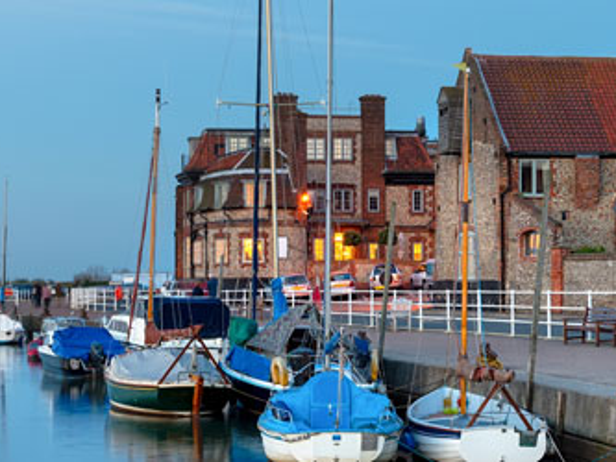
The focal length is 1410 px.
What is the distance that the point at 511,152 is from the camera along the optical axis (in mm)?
44403

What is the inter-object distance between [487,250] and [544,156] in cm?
381

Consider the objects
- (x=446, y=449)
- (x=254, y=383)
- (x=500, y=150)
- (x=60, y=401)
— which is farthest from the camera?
(x=500, y=150)

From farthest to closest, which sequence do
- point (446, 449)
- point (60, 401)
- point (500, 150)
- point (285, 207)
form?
point (285, 207) > point (500, 150) > point (60, 401) > point (446, 449)

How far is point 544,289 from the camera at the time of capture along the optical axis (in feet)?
139

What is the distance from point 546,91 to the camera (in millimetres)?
46686

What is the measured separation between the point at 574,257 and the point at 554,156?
170 inches

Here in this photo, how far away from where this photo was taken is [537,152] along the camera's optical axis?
44590 millimetres

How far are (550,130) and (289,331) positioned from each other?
21.2 meters

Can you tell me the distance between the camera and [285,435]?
1885 centimetres

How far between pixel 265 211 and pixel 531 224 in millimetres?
28101

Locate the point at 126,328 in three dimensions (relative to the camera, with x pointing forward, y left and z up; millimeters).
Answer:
(40241, 5040, -2720)

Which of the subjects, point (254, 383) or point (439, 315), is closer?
point (254, 383)

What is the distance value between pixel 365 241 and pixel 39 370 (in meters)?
27.5

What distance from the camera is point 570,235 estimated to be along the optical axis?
44626 millimetres

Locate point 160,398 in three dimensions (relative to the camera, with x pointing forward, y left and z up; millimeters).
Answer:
(27639, 2832, -3229)

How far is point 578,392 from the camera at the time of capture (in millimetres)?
17221

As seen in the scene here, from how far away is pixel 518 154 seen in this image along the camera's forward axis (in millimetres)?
44593

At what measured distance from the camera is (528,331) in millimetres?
32694

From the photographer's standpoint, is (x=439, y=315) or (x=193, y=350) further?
(x=439, y=315)

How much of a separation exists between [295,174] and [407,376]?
154ft

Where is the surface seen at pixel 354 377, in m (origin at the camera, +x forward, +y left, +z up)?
(22.15, -0.72, -2.31)

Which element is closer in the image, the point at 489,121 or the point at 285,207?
the point at 489,121
